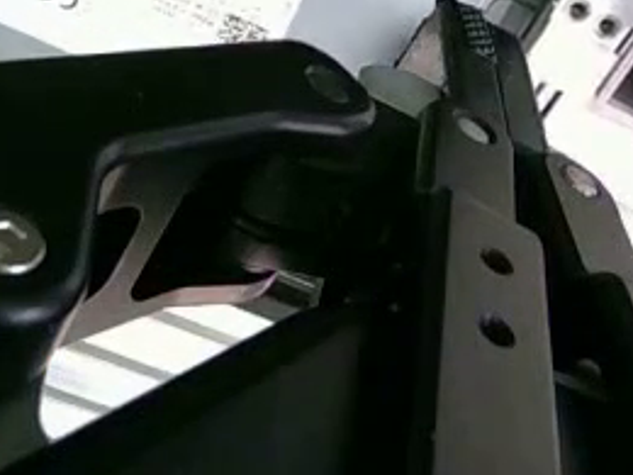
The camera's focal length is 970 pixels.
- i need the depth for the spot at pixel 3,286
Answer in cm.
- 7.2 centimetres.
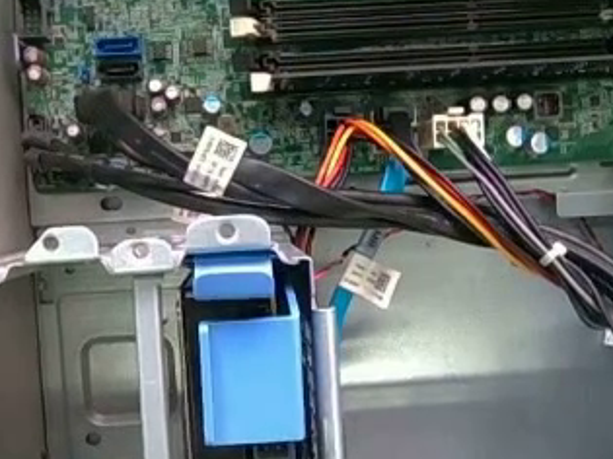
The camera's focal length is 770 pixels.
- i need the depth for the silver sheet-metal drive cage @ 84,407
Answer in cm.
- 30.6 centimetres.
